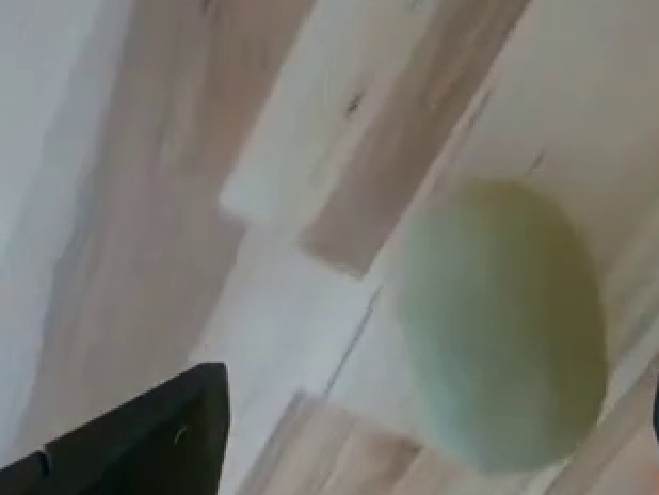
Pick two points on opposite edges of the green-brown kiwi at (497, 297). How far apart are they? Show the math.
Actual size ≈ 7.4 cm
Edge pixels: (473, 182), (533, 470)
Size in pixels = √((533 - 473)² + (470 - 182)²) = 294 px
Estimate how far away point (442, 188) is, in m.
0.181
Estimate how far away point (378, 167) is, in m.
0.178
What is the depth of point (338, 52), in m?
0.166
